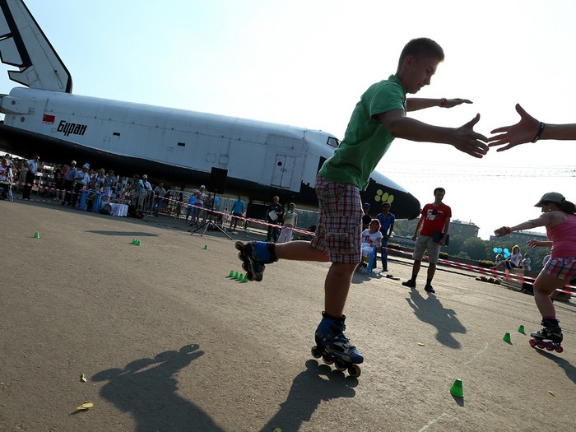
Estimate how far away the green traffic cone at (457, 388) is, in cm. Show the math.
Edge pixels: (457, 378), (457, 397)
Actual size ≈ 10.8 cm
Size in pixels = 397 - 378 = 19 px
Focal length ≈ 370 px
Depth = focal length * actual size / size in pixels = 370 * 10.8 / 19 = 210.3 cm
